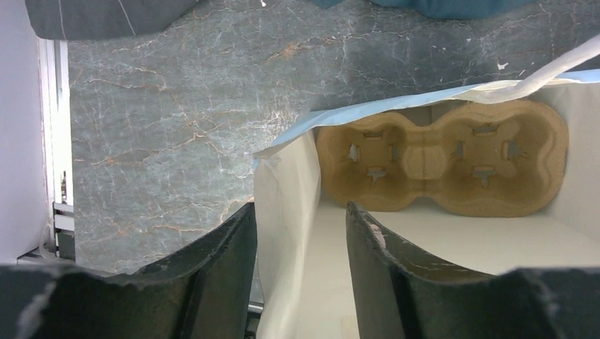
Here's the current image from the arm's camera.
Question: Is the separation between the brown pulp cup carrier and the tool tip below 200 mm?
Answer: no

